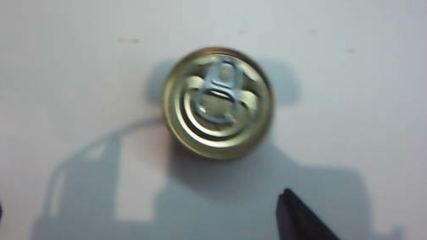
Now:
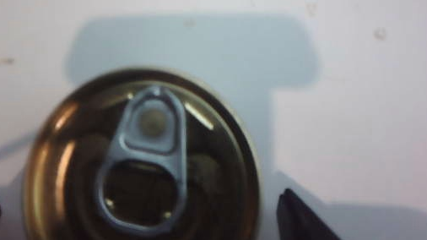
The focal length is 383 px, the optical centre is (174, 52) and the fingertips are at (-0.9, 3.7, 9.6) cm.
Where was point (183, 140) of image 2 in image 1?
[239, 83]
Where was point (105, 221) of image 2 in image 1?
[199, 115]
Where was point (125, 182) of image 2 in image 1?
[208, 99]
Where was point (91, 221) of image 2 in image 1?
[192, 114]
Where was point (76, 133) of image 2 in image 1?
[186, 74]
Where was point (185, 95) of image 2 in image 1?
[241, 63]
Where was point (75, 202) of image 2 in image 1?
[184, 105]
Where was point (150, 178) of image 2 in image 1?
[221, 98]
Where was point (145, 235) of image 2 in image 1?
[218, 122]
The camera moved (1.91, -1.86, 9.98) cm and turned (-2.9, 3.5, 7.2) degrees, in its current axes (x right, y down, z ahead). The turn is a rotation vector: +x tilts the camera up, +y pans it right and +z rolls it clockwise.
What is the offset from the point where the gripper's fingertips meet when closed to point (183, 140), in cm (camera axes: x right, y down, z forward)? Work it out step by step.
In image 1: (239, 83)
Lens distortion: small
With the camera's turn undone = (239, 83) rotated by (2.9, -3.5, -7.2) degrees = (217, 57)
Disparity in y = 57 - 140 = -83 px
Pixels from centre = 57 - 52 = 5 px
Depth = (focal length * move down - pixels from centre * move ahead) / disparity = (383 * (-1.86) - 5 * 9.98) / (-83) = (-712.38 - 49.9) / (-83) = -762.28 / (-83) = 9.2 cm
Right of the camera = (x - centre x) * depth / focal length = (183 - 174) * 9.2 / 383 = 0.2 cm
Down from the camera = (y - centre y) * depth / focal length = (140 - 52) * 9.2 / 383 = 2.1 cm
From the fingertips = (right, down, depth) - fingertips = (0.2, 2.1, 9.2) - (-0.9, 3.7, 9.6) = (1.1, -1.6, -0.4) cm
Is that point where the fingertips would close? maybe
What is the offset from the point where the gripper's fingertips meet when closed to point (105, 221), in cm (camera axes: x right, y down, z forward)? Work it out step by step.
In image 1: (199, 115)
Lens distortion: small
With the camera's turn undone = (199, 115) rotated by (2.9, -3.5, -7.2) degrees = (182, 93)
Disparity in y = 93 - 221 = -128 px
Pixels from centre = 93 - 52 = 41 px
Depth = (focal length * move down - pixels from centre * move ahead) / disparity = (383 * (-1.86) - 41 * 9.98) / (-128) = (-712.38 - 409.18) / (-128) = -1121.56 / (-128) = 8.8 cm
Right of the camera = (x - centre x) * depth / focal length = (105 - 174) * 8.8 / 383 = -1.6 cm
Down from the camera = (y - centre y) * depth / focal length = (221 - 52) * 8.8 / 383 = 3.9 cm
From the fingertips = (right, down, depth) - fingertips = (-1.6, 3.9, 8.8) - (-0.9, 3.7, 9.6) = (-0.7, 0.2, -0.8) cm
Is that point where the fingertips would close? yes
